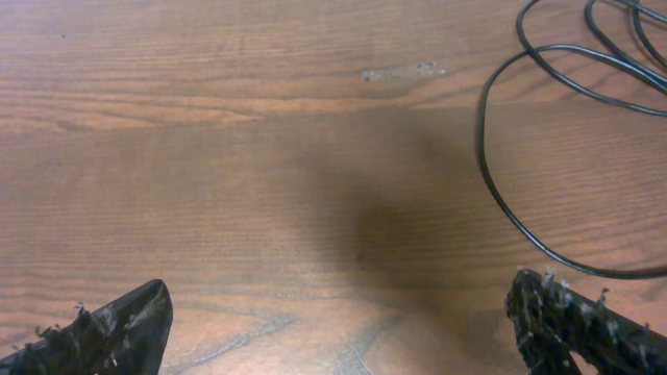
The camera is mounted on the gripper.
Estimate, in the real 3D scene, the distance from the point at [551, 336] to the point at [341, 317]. Roughly 7.5 in
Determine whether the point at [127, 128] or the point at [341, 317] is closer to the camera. The point at [341, 317]
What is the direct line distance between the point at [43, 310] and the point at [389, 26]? Roughly 16.1 in
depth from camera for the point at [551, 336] Roughly 3.1 in
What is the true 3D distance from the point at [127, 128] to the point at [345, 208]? Roughly 9.0 in
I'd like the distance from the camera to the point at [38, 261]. Roughly 11.0 in
